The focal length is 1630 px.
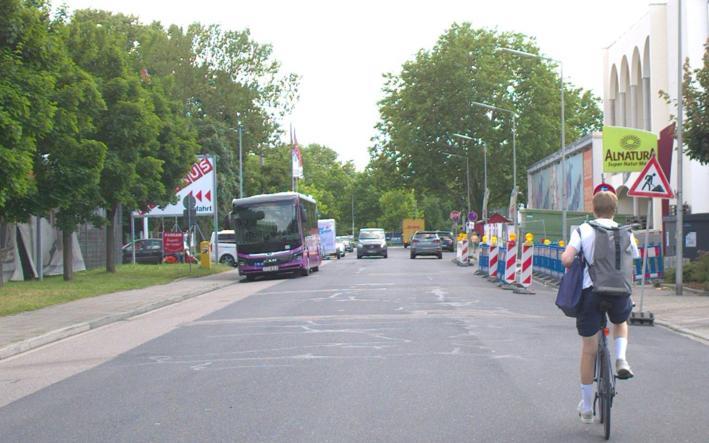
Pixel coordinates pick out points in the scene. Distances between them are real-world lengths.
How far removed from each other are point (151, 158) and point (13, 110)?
62.5ft

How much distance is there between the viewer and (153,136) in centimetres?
5352

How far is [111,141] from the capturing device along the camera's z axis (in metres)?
53.6

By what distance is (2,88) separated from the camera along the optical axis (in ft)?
114

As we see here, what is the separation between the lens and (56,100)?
3606 centimetres

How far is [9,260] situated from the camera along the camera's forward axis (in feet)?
152

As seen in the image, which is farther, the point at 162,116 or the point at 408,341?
the point at 162,116

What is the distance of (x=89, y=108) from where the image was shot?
44710mm

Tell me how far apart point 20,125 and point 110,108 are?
12.1 metres

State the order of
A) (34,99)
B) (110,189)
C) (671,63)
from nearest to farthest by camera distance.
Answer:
1. (34,99)
2. (110,189)
3. (671,63)

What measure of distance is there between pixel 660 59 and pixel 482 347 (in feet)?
194

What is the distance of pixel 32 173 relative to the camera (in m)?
35.3

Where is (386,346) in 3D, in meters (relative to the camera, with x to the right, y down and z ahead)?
(0.44, 1.70, 22.22)

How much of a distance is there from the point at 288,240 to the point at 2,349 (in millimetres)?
37046

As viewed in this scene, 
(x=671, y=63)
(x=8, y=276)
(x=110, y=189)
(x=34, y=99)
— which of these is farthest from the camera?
(x=671, y=63)

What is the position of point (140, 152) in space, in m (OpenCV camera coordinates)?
(-7.02, -2.25, 53.58)

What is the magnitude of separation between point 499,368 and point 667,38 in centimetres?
5854

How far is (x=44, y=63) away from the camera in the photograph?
1446 inches

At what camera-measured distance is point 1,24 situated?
3601 centimetres

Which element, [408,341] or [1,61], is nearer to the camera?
[408,341]

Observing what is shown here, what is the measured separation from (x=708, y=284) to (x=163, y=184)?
21.4m

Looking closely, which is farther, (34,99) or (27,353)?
(34,99)

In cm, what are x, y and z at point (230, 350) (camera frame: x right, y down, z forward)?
(-170, 177, 2243)
